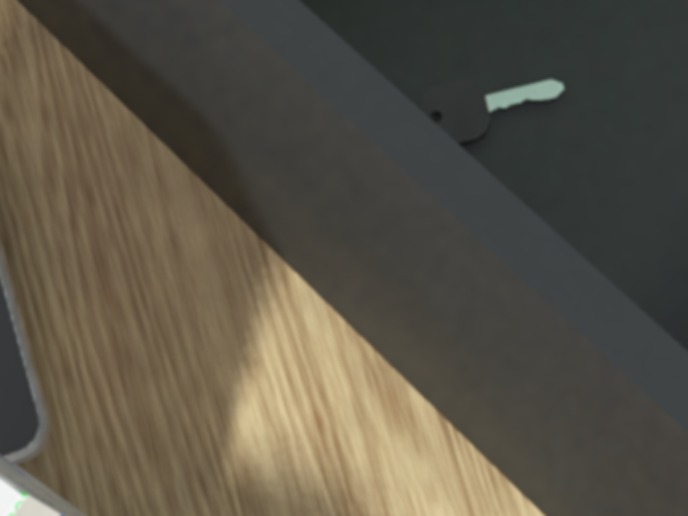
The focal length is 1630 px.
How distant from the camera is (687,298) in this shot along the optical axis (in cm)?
50.1

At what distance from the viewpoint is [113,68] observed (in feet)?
1.637

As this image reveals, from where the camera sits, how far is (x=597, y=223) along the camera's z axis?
51.2 cm

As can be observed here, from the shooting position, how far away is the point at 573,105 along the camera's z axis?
0.525 metres

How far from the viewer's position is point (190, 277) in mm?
524

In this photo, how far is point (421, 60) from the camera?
0.536 m

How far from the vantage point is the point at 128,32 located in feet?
1.381

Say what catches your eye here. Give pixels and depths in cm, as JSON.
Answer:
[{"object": "key", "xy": [476, 108], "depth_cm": 52.4}]

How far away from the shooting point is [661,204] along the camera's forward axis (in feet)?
1.677
